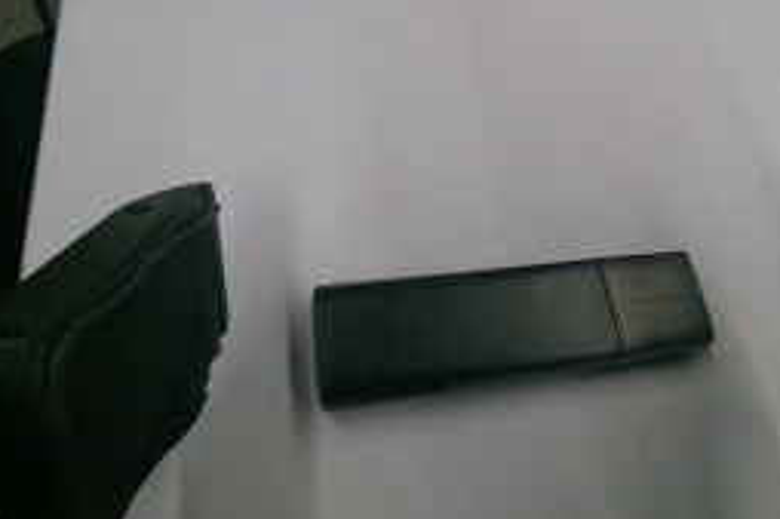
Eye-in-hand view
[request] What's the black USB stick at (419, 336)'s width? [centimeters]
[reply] To fit around the black USB stick at (419, 336), the fingers should spread 1.6 centimeters.
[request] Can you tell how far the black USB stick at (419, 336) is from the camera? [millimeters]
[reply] The black USB stick at (419, 336) lies at roughly 101 millimeters from the camera.
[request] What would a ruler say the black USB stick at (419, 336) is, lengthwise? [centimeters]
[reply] In the real world, the longest dimension of the black USB stick at (419, 336) is about 6.1 centimeters.
